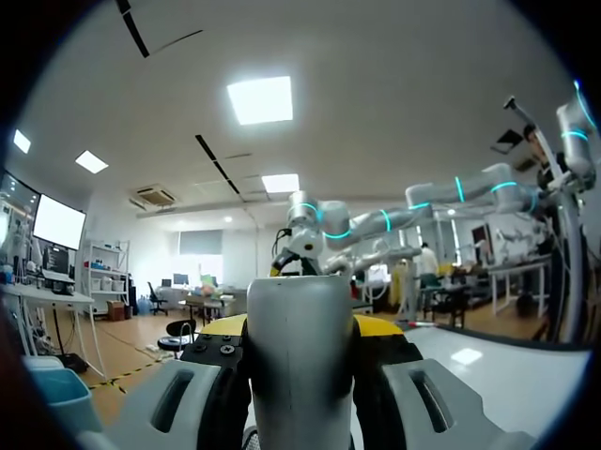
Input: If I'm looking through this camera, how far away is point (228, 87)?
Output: 134.8 cm
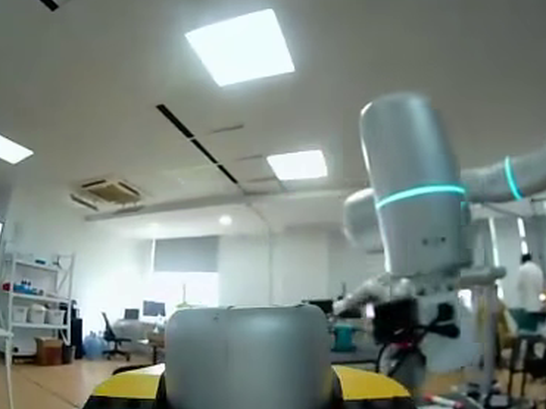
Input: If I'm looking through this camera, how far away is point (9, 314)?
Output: 276.8 cm
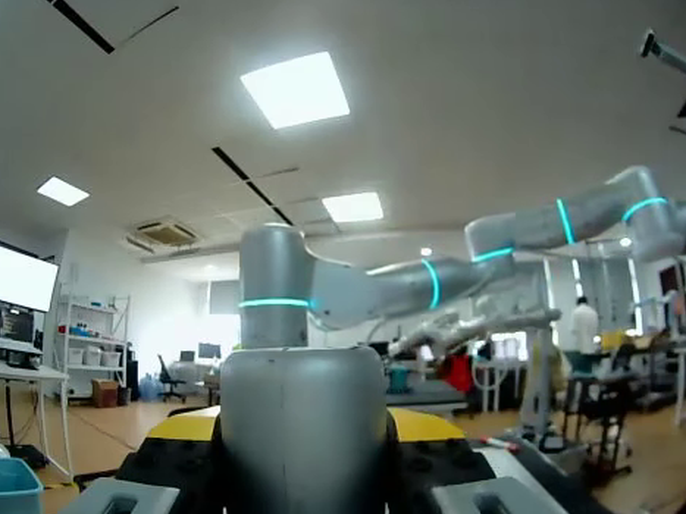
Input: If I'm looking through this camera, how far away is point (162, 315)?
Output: 482.2 cm
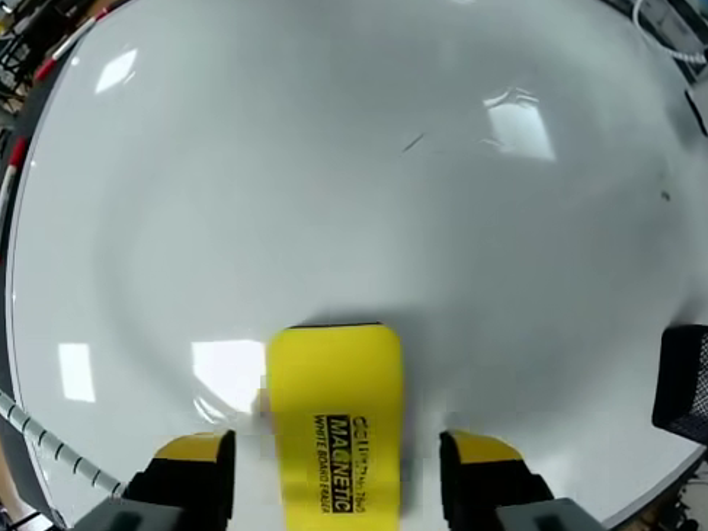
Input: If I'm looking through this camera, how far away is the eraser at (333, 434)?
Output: 9.9 cm
